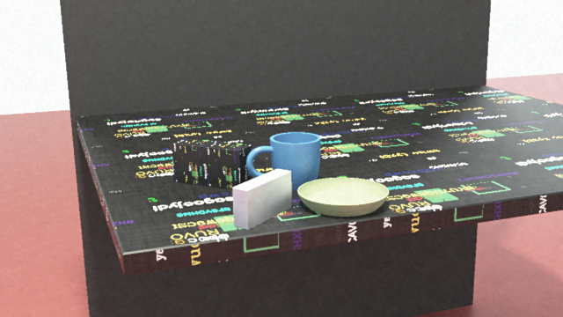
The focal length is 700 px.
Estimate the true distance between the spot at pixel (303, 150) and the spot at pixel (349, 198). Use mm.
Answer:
101
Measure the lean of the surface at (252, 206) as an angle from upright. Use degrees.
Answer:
0
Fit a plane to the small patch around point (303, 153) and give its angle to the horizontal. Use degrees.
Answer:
88
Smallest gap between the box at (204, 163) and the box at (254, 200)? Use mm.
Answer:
89
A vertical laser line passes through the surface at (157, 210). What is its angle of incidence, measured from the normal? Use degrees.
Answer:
0
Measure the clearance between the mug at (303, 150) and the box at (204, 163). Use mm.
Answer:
8
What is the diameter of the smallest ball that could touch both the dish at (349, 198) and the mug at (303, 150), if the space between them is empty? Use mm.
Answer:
18
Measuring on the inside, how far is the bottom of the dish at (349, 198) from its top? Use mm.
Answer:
15
